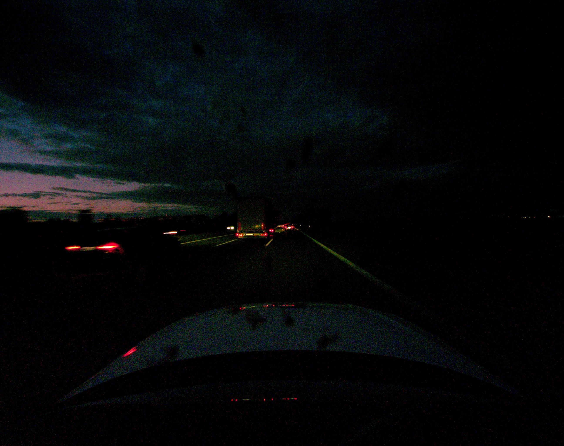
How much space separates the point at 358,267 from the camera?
704 cm

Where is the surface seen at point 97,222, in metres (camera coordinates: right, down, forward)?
(-33.69, 0.18, 37.67)

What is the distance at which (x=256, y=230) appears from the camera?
17.6 metres

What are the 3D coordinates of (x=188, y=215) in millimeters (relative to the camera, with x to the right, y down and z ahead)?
(-32674, -2014, 70985)

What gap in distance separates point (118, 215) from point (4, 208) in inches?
664

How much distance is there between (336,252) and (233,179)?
10.8m

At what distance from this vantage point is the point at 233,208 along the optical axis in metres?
17.4

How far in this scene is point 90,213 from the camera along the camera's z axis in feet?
105

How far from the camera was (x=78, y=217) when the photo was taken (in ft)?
105

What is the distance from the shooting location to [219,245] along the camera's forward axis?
51.3ft

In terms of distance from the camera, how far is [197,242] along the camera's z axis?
17.9 meters

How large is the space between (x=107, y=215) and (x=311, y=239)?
41.9 m

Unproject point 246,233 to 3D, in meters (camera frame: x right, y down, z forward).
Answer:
(-3.34, 1.02, 17.73)

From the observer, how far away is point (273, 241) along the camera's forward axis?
1809 centimetres

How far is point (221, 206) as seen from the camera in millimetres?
17468

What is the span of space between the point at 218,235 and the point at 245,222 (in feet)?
38.8

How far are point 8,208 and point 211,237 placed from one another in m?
25.4
